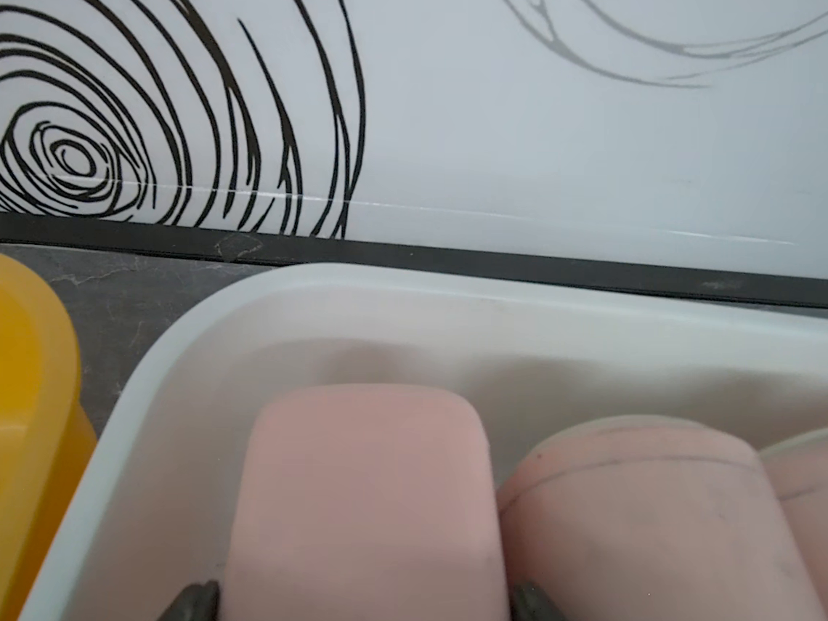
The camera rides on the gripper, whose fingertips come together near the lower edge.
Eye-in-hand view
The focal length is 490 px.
Operator: Is the white tray at (145,424) rightward of where the gripper currently is?
Robot: nope
Operator: If I wanted my jaws lined up with the pink sharpener at (358,484), how far would I slide sideways? Write numbers in words.
Robot: one millimetre left
Operator: To get the pink sharpener at (358,484) straight ahead of the gripper, up or down in its camera view?
Robot: up
Operator: Distance the end effector must still advance to come level with the white tray at (145,424)? Write numbers in words.
Robot: twenty-nine millimetres
